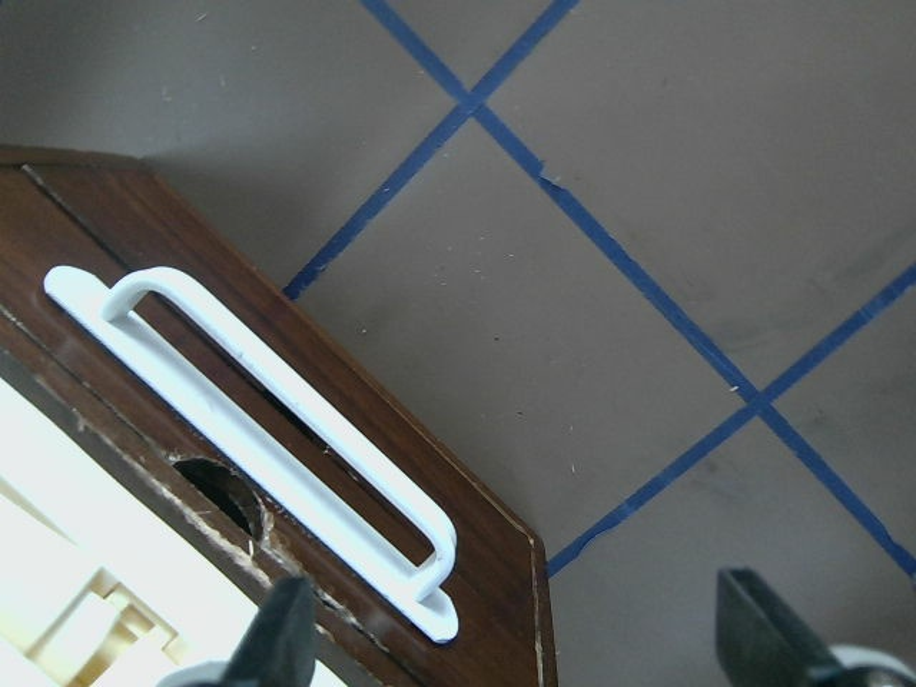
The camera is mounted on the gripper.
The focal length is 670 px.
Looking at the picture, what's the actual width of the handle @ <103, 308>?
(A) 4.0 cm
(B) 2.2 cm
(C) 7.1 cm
A
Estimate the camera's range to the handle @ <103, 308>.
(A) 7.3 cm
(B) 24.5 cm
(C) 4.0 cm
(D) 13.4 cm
B
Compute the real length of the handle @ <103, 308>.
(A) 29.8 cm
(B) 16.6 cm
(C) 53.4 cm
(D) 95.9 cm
B
